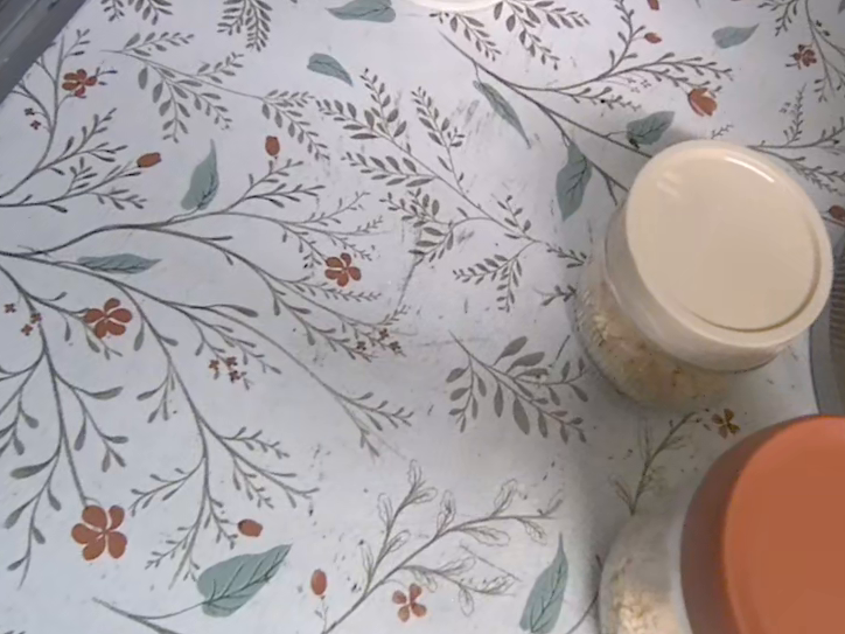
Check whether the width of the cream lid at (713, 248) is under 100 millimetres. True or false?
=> True.
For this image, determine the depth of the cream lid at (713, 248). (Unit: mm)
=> 276
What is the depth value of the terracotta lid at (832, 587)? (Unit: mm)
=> 197
